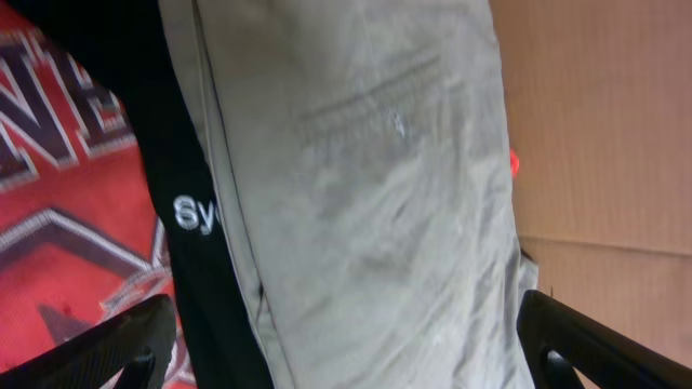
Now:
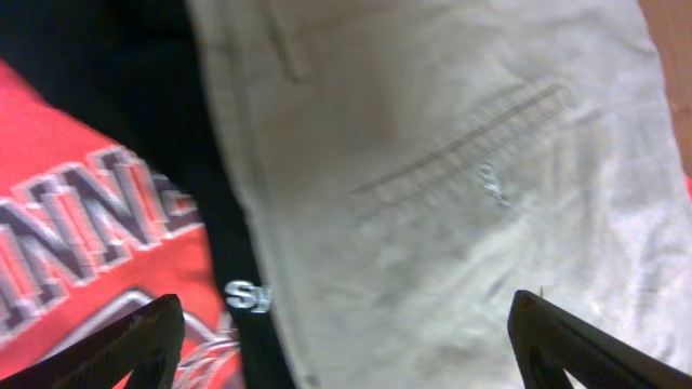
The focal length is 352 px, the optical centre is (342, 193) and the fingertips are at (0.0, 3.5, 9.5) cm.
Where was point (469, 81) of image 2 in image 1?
[383, 39]
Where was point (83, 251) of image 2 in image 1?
out of view
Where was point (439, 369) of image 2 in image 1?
[364, 275]
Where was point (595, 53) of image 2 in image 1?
[462, 36]
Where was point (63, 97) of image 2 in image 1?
out of view
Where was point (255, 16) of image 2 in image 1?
out of view
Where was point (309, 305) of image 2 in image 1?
[261, 218]
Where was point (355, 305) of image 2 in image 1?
[301, 218]
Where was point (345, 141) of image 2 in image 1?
[290, 71]
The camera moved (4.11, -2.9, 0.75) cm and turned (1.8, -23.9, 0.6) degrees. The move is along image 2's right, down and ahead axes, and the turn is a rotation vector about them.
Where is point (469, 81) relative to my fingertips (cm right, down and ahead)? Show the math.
In image 1: (383, 39)
Lens distortion: small
Without the rotation = (383, 39) rotated by (-1.8, 23.9, -0.6) degrees = (546, 29)
Parallax in x = 546 - 469 = 77 px
Pixels from centre = 546 - 342 = 204 px
Depth = (focal length * move right - pixels from centre * move ahead) / parallax = (352 * 4.11 - 204 * 0.75) / 77 = (1446.72 - 153) / 77 = 1293.72 / 77 = 16.8 cm
Right of the camera = (x - centre x) * depth / focal length = (469 - 342) * 16.8 / 352 = 6.1 cm
Down from the camera = (y - centre y) * depth / focal length = (81 - 193) * 16.8 / 352 = -5.3 cm
Offset = (right, down, depth) - fingertips = (6.1, -5.3, 16.8) - (0.0, 3.5, 9.5) = (6.1, -8.8, 7.3) cm
Between the fingers? no
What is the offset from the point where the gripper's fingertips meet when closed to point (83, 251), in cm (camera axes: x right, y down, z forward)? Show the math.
In image 1: out of view, so can't triangulate
Depth by eye ~ 13.6 cm
Right of the camera = (x - centre x) * depth / focal length = (83 - 342) * 13.6 / 352 = -10.0 cm
Down from the camera = (y - centre y) * depth / focal length = (251 - 193) * 13.6 / 352 = 2.2 cm
Offset = (right, down, depth) - fingertips = (-10.0, 2.2, 13.6) - (0.0, 3.5, 9.5) = (-10.0, -1.3, 4.1) cm
Between the fingers? no
